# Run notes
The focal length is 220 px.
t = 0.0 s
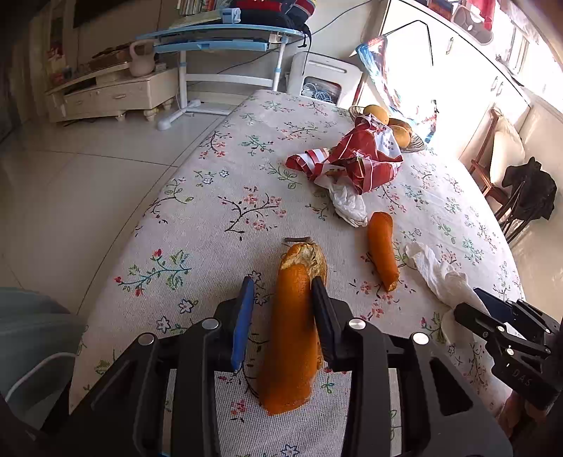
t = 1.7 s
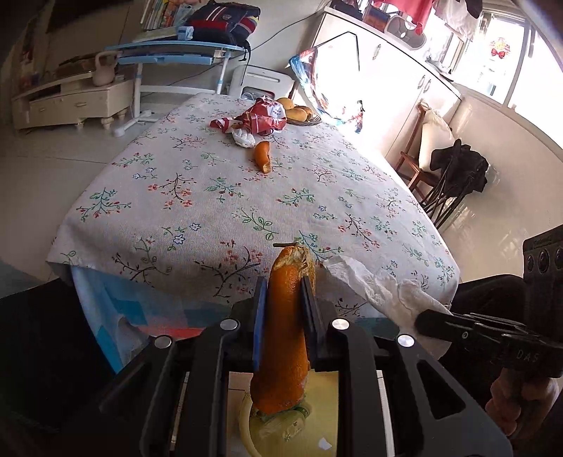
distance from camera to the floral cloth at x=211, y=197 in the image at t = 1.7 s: 197 mm
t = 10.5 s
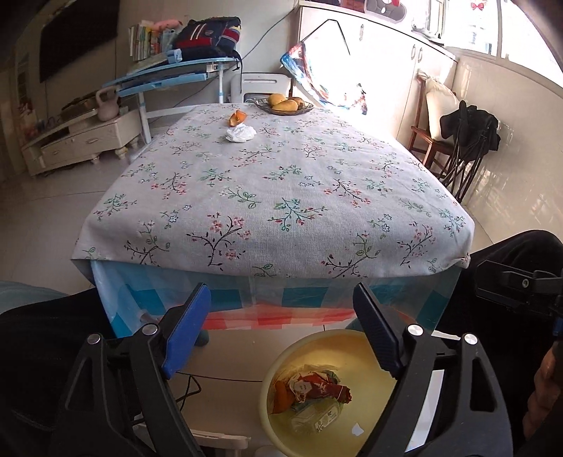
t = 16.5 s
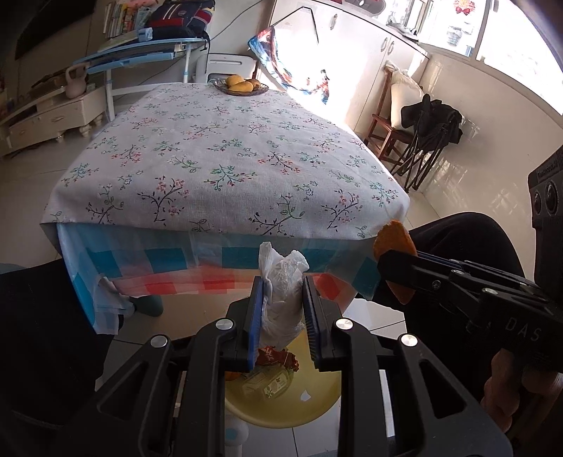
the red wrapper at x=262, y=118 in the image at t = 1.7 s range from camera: 293 mm
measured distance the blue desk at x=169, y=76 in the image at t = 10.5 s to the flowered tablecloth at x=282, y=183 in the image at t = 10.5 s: 1125 mm
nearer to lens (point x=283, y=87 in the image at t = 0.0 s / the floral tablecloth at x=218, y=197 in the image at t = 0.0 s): the floral tablecloth at x=218, y=197 in the image at t = 0.0 s
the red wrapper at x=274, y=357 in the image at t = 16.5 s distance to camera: 373 mm
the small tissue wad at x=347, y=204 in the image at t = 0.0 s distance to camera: 167 mm
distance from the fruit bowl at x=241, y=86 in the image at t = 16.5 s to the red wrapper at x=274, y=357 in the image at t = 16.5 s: 601 mm
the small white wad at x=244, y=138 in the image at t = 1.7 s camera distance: 281 mm
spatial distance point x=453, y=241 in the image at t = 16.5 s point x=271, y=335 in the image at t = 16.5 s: 236 mm
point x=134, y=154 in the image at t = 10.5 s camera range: 1161 mm
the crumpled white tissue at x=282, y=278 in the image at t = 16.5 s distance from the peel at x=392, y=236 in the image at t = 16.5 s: 69 mm
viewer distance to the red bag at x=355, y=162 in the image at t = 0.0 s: 160 mm
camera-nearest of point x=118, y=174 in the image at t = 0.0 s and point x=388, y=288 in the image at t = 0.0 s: point x=388, y=288 in the image at t = 0.0 s
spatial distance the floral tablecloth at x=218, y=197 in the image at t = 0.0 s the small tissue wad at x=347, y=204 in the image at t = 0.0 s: 102 mm
